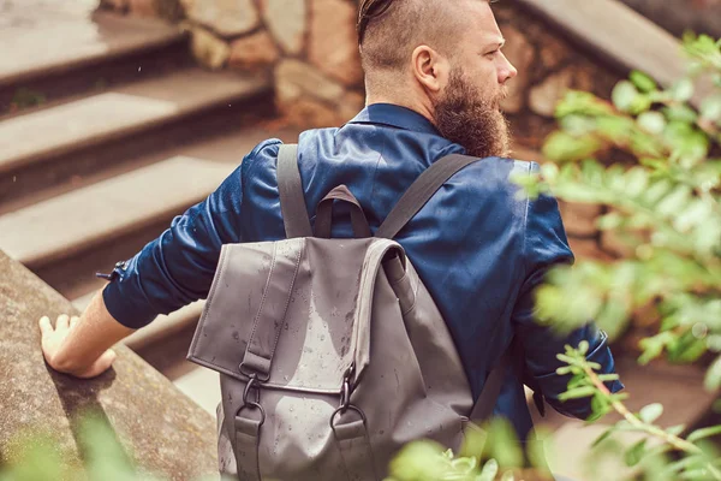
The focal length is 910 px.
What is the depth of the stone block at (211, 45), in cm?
471.9
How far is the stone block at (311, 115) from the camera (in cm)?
458.2
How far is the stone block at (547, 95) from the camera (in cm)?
382.6
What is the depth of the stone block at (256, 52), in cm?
463.7
